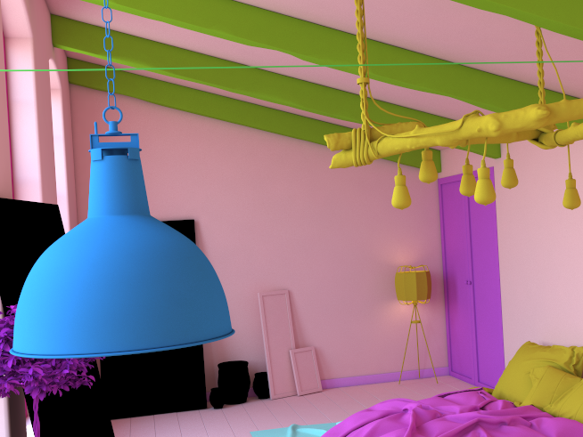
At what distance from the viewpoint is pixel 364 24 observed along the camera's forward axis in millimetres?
4134

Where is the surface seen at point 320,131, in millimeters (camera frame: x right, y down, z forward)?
(362, -1080, 9817)

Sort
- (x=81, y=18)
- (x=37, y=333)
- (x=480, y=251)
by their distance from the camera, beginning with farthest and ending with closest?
(x=480, y=251) > (x=81, y=18) > (x=37, y=333)

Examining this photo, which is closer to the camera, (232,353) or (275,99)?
(275,99)

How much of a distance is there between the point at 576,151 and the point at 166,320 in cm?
592

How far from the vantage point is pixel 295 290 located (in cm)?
983

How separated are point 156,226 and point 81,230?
0.17m

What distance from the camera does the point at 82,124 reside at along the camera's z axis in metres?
9.43

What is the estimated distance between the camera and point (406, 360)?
10.1 m

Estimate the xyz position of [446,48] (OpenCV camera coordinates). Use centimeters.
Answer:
(120, -132, 608)

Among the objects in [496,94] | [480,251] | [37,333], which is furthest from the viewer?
[480,251]

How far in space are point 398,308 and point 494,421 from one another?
435 centimetres

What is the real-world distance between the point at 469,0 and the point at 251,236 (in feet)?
19.0

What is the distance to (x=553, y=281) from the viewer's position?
7.41 metres

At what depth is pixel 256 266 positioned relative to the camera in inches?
384

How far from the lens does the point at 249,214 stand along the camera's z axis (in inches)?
384

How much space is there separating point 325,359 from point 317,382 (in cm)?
33

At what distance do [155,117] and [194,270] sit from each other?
26.1ft

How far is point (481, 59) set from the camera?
614 centimetres

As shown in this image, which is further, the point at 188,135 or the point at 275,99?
the point at 188,135

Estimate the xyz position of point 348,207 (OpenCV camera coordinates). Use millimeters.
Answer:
(718, -135, 9989)

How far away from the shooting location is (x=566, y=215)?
280 inches

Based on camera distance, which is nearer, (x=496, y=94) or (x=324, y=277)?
(x=496, y=94)
